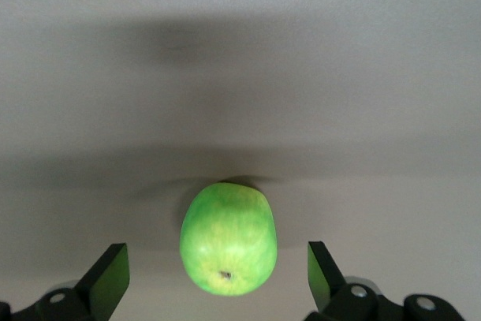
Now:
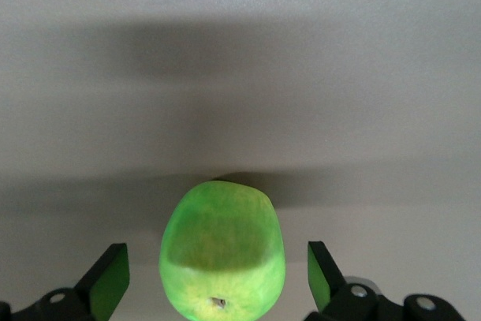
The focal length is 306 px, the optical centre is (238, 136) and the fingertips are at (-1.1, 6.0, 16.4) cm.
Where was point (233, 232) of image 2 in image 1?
[236, 222]
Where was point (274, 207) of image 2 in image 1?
[268, 201]
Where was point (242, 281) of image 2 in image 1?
[243, 258]
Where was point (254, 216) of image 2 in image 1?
[252, 210]
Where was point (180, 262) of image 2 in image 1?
[196, 244]
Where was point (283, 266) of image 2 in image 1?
[275, 248]
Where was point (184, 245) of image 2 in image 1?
[200, 232]
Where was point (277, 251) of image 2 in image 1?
[271, 237]
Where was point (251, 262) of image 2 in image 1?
[250, 244]
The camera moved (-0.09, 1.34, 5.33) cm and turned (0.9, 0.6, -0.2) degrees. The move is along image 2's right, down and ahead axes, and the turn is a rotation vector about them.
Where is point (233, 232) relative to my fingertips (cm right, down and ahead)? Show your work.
Match in image 1: (236, 222)
Lens distortion: small
With the camera's turn undone = (236, 222) rotated by (-0.9, -0.6, 0.2) degrees = (232, 227)
Disparity in y = 227 - 232 = -5 px, too small to triangulate
Depth by eye ≈ 16.5 cm
Right of the camera = (x - centre x) · depth / focal length = (233 - 238) · 16.5 / 306 = -0.3 cm
Down from the camera = (y - centre y) · depth / focal length = (232 - 136) · 16.5 / 306 = 5.2 cm
From the fingertips = (right, down, depth) - fingertips = (-0.3, 5.2, 16.5) - (-1.1, 6.0, 16.4) = (0.8, -0.8, 0.1) cm
Is that point where the fingertips would close? yes
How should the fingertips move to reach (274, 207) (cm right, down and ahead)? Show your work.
Match in image 1: (268, 201)
Lens distortion: small
With the camera's turn undone = (268, 201) rotated by (-0.9, -0.6, 0.2) degrees = (265, 206)
Disparity in x = 265 - 274 = -9 px, too small to triangulate
Depth by eye ≈ 21.9 cm
Right of the camera = (x - centre x) · depth / focal length = (274 - 238) · 21.9 / 306 = 2.6 cm
Down from the camera = (y - centre y) · depth / focal length = (207 - 136) · 21.9 / 306 = 5.1 cm
From the fingertips = (right, down, depth) - fingertips = (2.6, 5.1, 21.9) - (-1.1, 6.0, 16.4) = (3.7, -0.9, 5.5) cm
Is that point where the fingertips would close? no
